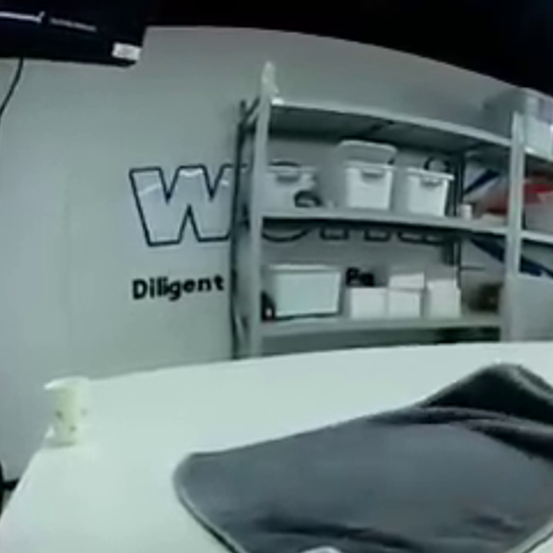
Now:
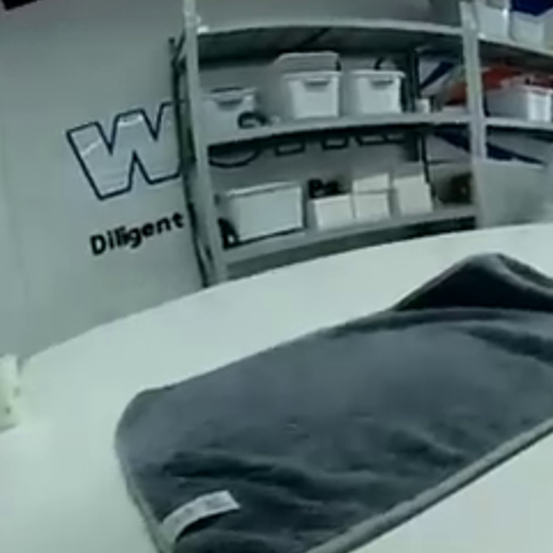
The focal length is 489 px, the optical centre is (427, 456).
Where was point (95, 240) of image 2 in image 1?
[137, 285]
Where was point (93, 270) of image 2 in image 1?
[130, 314]
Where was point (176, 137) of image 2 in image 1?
[231, 200]
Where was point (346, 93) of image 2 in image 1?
[398, 189]
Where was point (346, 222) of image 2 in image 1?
[378, 315]
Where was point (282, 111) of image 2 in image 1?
[336, 196]
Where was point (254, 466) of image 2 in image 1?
[341, 522]
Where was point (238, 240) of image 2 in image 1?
[275, 315]
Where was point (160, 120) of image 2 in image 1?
[218, 180]
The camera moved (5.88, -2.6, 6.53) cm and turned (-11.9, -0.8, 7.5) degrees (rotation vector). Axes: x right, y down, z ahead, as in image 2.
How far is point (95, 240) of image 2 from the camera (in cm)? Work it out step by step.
Same point in image 1: (137, 285)
Lens distortion: too large to triangulate
Depth: about 193.1 cm
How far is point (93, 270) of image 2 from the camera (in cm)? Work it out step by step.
Same point in image 1: (130, 314)
Lens distortion: too large to triangulate
Depth: about 199.2 cm
